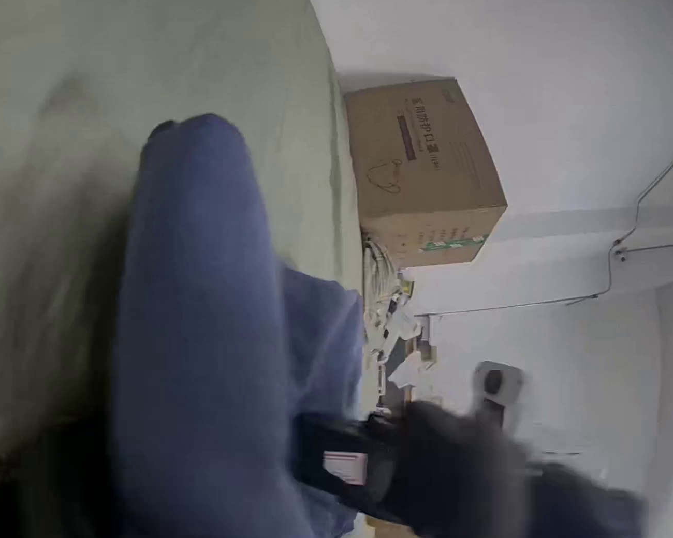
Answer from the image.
Q: What's the camera depth reading for point (x=407, y=279)?
A) 1555 mm B) 800 mm C) 3023 mm
A: C
Q: What's the camera depth reading for point (x=352, y=168)?
A) 1906 mm B) 876 mm
A: B
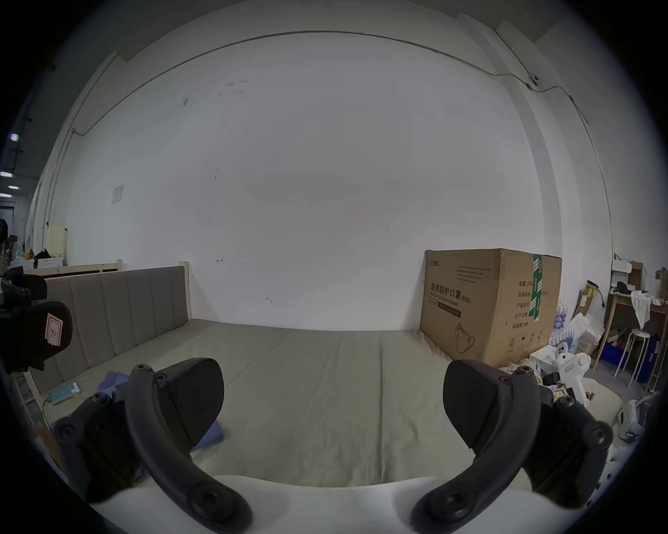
Q: What's the camera depth reading for point (x=390, y=289)?
A) 542 mm B) 1109 mm
A: B
Q: What's the camera depth reading for point (x=320, y=310)?
A) 711 mm B) 2697 mm C) 1109 mm D) 1729 mm
A: C
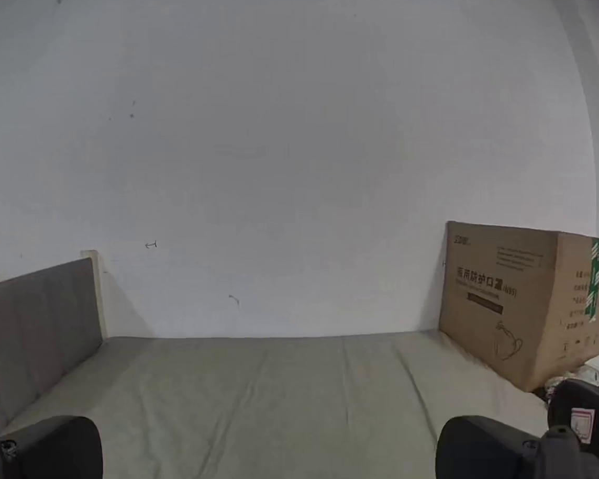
Q: What's the camera depth reading for point (x=310, y=208)?
A) 1147 mm B) 668 mm
A: A
Q: What's the camera depth reading for point (x=495, y=60)?
A) 1184 mm B) 300 mm C) 596 mm
A: A
